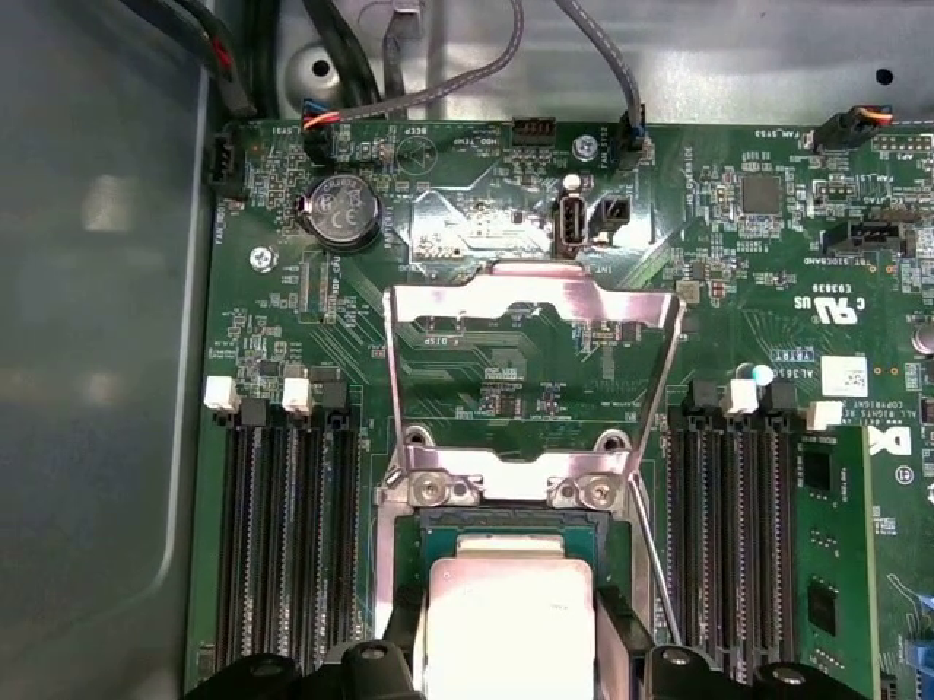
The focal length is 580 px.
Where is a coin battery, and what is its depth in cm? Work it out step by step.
Pixel: (340, 212)
Edges: (314, 185), (371, 241)
Apparent span = √((371 - 314)² + (241 - 185)²) = 80 px
Physical span ≈ 2.3 cm
Distance = focal length × physical span / apparent span = 580 × 2.3 / 80 = 16.7 cm
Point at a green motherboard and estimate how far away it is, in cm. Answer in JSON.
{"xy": [482, 190], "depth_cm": 17.2}
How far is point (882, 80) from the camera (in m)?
0.187
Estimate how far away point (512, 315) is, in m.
0.167
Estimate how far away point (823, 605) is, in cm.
14.2
